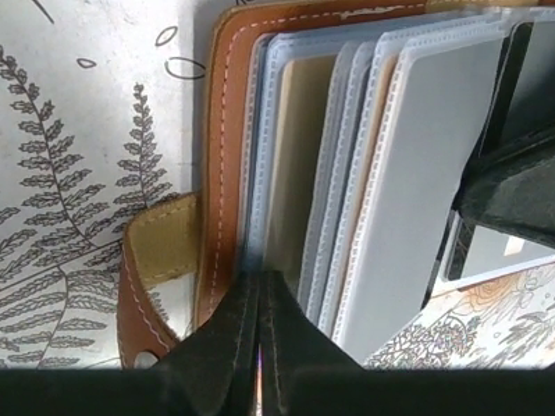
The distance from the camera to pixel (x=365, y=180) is 14.2 centimeters.
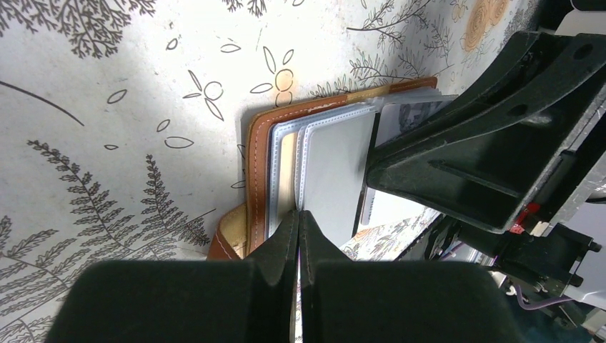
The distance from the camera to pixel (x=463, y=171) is 16.4 centimeters.
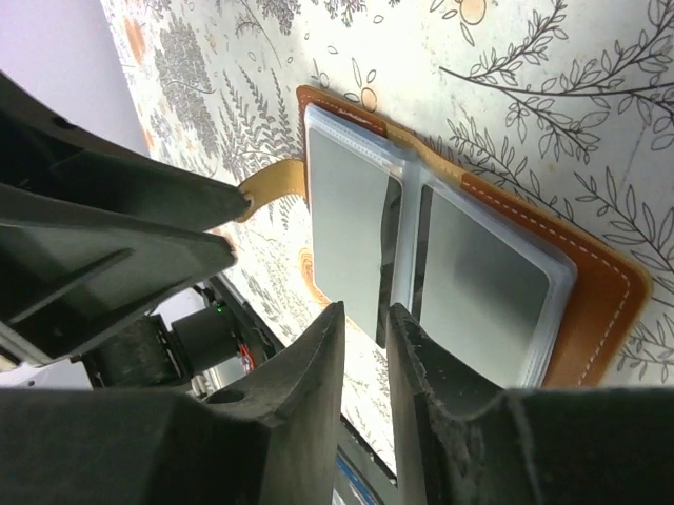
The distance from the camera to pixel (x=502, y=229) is 12.3 centimeters.
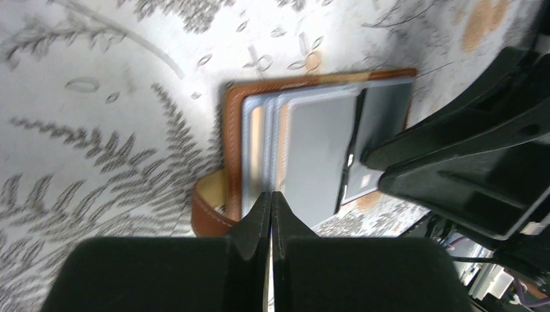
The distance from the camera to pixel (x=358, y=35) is 16.1 centimeters.
